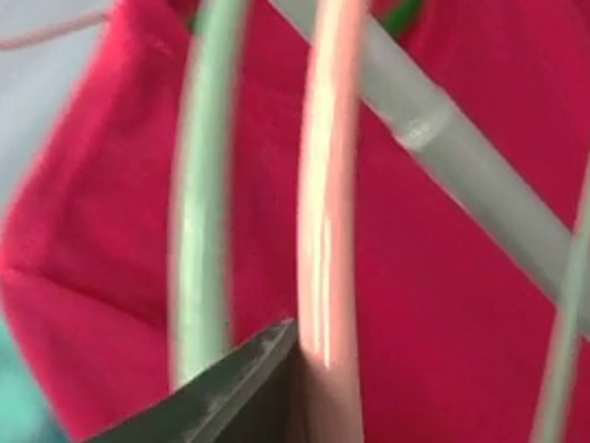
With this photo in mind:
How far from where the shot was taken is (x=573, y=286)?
1.038 ft

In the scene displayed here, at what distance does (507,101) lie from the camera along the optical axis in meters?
0.488

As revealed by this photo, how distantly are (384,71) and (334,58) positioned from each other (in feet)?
0.489

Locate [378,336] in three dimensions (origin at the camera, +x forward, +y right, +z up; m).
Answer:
(0.448, 0.040, -0.054)

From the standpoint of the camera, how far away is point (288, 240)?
0.426 meters

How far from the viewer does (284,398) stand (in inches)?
5.23

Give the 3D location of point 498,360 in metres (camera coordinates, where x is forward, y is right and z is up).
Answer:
(0.470, 0.104, -0.071)

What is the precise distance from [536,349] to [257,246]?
0.160 meters

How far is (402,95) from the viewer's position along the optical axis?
0.964 feet

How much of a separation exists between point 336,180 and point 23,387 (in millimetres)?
294

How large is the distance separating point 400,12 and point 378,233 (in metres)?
0.115

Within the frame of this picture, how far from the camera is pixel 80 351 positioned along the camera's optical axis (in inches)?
15.36

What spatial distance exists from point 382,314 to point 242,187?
89mm

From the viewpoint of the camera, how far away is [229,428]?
10.6cm

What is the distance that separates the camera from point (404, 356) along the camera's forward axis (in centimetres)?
45.3

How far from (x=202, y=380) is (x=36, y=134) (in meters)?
0.499

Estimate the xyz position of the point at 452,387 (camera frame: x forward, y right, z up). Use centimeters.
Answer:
(46.2, 7.9, -8.2)

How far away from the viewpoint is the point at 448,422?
46.3cm
